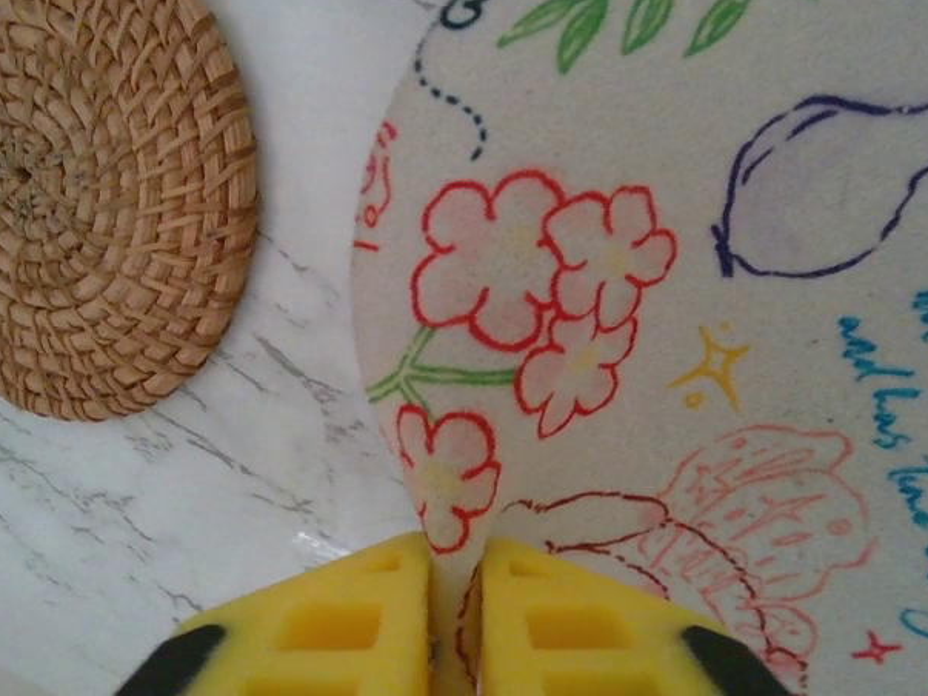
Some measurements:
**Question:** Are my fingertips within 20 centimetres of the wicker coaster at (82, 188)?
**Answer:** Yes

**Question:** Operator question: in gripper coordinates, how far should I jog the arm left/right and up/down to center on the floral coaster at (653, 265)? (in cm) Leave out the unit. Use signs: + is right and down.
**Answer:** (3.2, -4.0)

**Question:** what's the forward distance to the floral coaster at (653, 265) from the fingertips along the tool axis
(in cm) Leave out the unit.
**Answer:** 2.5

